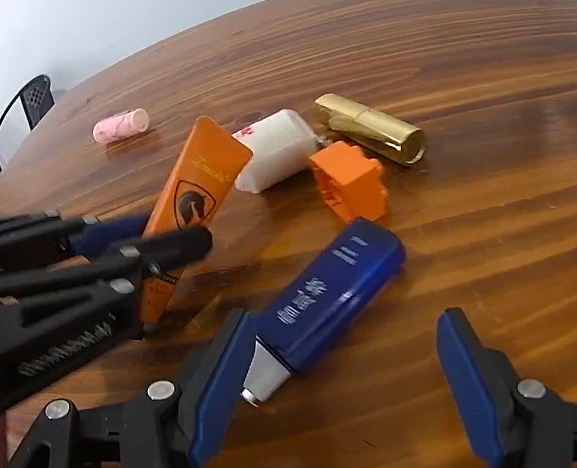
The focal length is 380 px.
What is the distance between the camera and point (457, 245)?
About 16.3 centimeters from the camera.
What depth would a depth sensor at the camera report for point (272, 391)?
Close to 13.8 centimeters.
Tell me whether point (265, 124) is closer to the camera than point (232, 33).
yes
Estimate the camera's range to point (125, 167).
33.2 centimeters from the camera.
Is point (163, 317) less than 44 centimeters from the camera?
yes
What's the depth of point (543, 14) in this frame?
About 31.1 centimeters from the camera.
